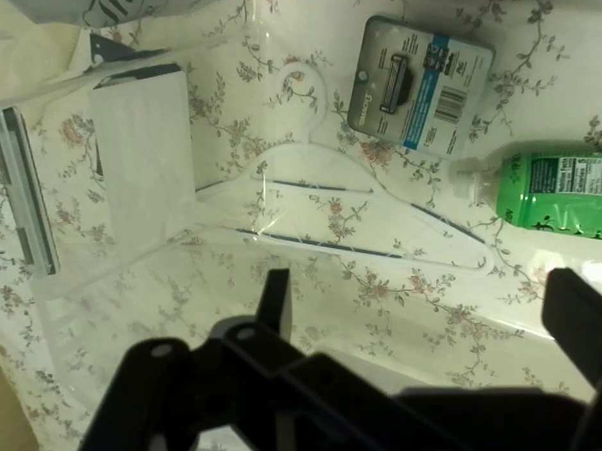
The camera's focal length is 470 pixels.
How far does the camera sit from the spot at pixel x=580, y=98? (Unit: mm) Just the number.
Answer:
381
Of the spot at pixel x=36, y=387 and the spot at pixel x=208, y=13, which is a longer way from the camera?
Answer:
spot at pixel x=36, y=387
Is the spot at pixel x=488, y=209 nearer to the point the photo was taken from than the spot at pixel x=445, y=313? Answer yes or no.
Answer:
yes
